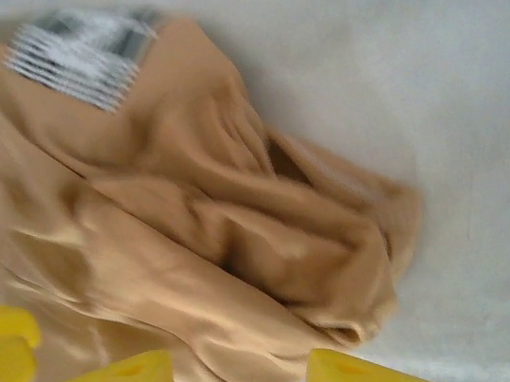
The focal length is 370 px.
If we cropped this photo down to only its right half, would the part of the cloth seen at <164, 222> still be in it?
no
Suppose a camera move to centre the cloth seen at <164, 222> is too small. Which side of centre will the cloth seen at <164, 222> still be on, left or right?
left
